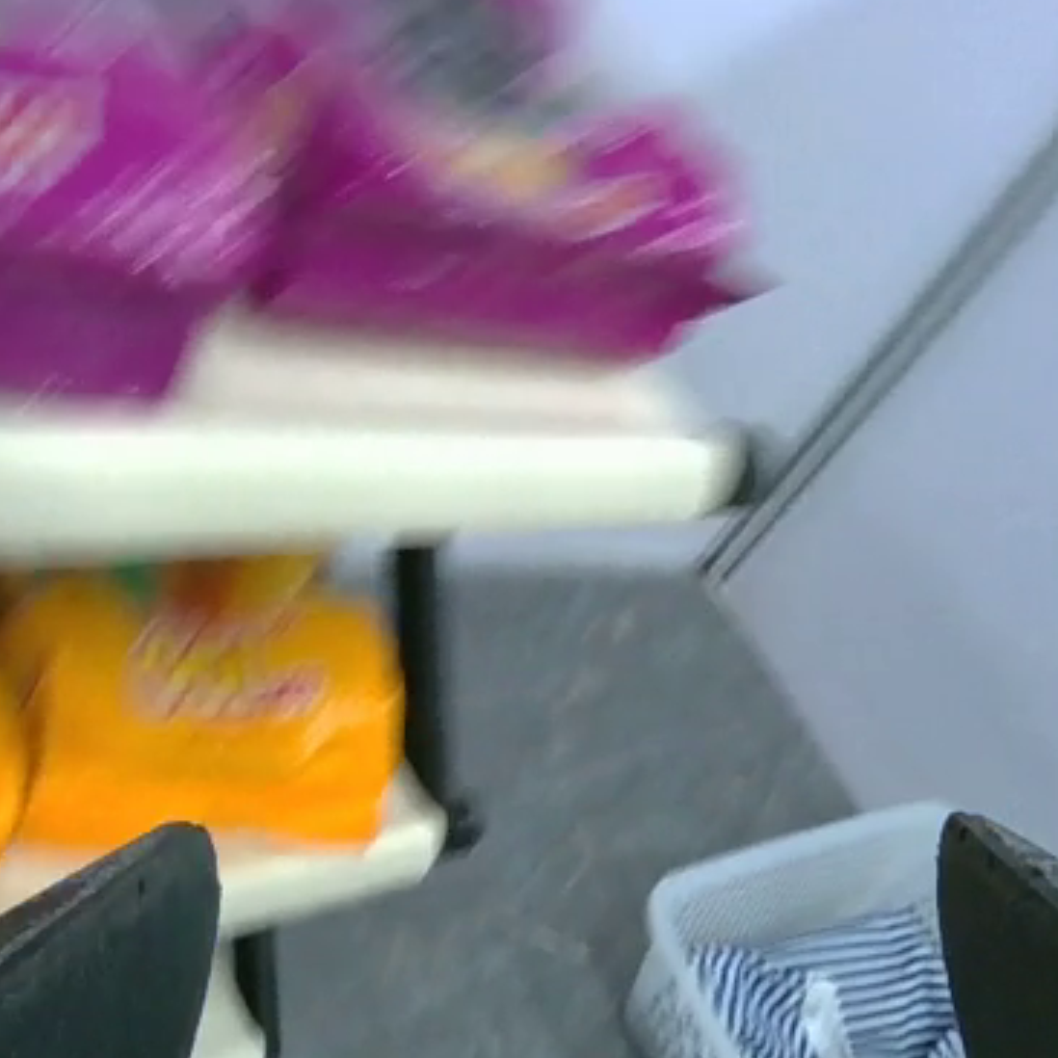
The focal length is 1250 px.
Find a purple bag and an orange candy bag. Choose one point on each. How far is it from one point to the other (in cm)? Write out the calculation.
Purple bag: pixel (501, 221), depth ~ 29.5 cm
Orange candy bag: pixel (203, 677), depth ~ 41.8 cm
Difference in the image plane ~ 15.3 cm
Depth difference = 41.8 - 29.5 = 12.3 cm
Total distance = sqrt(difference in the image plane**2 + depth difference**2) = sqrt(15.3**2 + 12.3**2) = 19.6 cm
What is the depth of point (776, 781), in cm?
102.8
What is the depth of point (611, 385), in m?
0.363
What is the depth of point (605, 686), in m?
0.996
